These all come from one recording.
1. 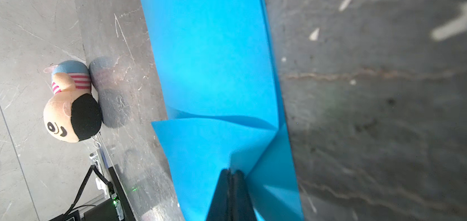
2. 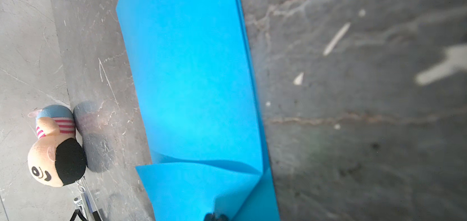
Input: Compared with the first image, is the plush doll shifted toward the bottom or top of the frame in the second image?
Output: Bottom
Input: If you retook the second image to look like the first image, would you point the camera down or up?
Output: Down
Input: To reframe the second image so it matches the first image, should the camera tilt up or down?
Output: Down
